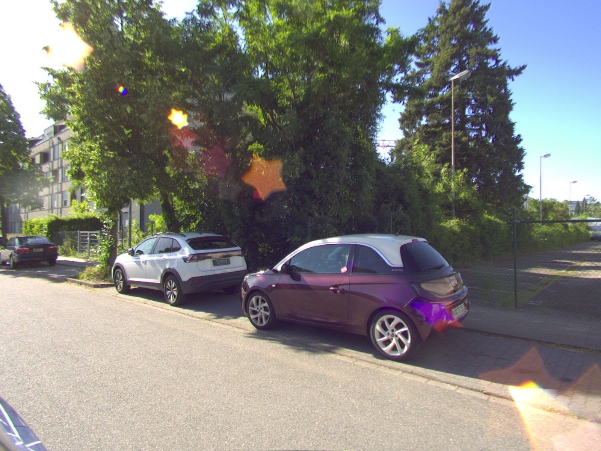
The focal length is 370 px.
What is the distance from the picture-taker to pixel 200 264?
7705 millimetres

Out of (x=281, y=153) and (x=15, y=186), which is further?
(x=15, y=186)

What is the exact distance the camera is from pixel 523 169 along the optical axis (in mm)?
29317

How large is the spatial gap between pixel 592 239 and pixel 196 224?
88.1 m

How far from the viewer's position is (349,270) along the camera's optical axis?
491 centimetres

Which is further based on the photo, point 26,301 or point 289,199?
point 289,199

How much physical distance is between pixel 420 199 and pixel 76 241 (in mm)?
23647

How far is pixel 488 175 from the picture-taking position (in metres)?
26.7

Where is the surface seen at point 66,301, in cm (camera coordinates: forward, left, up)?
(919, 574, -181)

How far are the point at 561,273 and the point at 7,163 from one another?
27566 mm

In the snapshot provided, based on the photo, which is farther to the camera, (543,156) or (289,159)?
(543,156)

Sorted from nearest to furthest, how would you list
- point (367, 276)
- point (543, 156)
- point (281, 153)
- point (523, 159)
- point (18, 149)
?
point (367, 276) < point (281, 153) < point (18, 149) < point (523, 159) < point (543, 156)

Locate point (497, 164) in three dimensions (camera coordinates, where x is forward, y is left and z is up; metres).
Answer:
(27.98, -14.74, 4.44)

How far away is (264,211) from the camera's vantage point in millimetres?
11801

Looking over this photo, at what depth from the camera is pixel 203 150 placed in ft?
47.6

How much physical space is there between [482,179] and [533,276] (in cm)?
1368

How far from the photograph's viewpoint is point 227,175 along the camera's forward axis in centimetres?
1424

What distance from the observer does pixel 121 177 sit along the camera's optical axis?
33.3 ft

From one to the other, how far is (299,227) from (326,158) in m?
2.24

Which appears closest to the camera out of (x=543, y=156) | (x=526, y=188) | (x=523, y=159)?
(x=523, y=159)

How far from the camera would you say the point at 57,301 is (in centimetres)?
874

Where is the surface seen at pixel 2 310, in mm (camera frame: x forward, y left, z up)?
(7650, 6094, -1678)

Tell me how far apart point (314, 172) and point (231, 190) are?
3.03m
